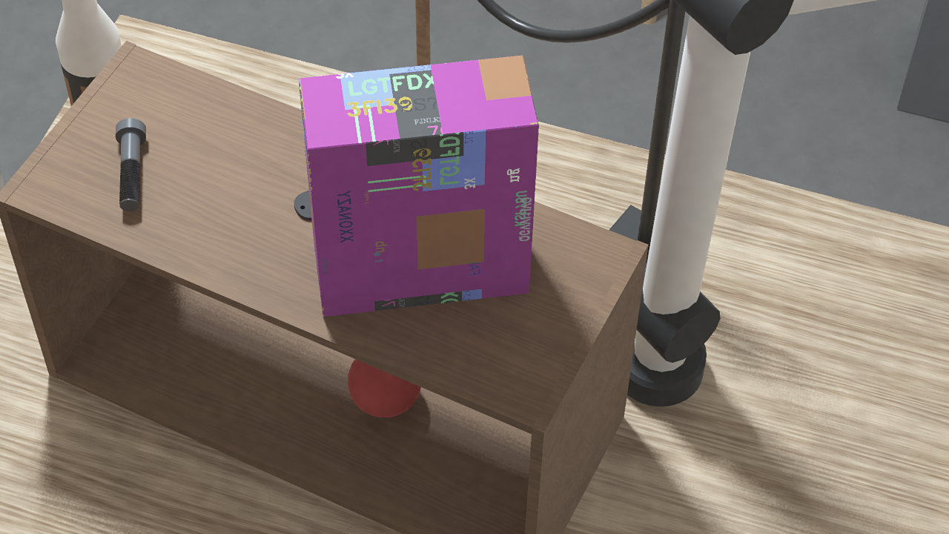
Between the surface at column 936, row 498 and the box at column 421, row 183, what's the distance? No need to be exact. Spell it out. Sixty-one centimetres.
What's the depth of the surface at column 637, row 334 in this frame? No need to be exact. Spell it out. One hundred sixty-seven centimetres.
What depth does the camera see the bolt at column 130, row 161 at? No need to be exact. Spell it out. One hundred fifty centimetres.
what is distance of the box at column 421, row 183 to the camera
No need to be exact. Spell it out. One hundred thirty-two centimetres.
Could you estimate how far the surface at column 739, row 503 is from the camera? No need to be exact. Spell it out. One hundred sixty-four centimetres.
